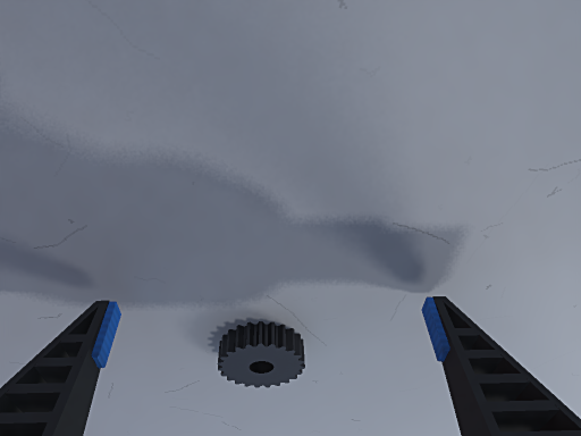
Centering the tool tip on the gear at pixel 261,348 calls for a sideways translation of 0.4 centimetres to the left.
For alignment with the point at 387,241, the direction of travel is right.
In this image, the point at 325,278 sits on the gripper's right.
